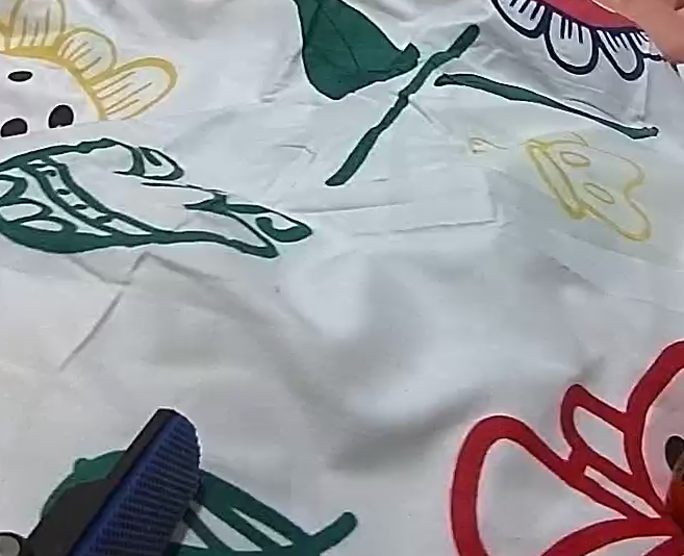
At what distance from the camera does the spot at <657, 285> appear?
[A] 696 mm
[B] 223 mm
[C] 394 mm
B
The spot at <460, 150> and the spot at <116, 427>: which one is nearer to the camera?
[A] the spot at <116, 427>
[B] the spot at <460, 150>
A
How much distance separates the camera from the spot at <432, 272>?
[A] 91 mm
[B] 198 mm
B
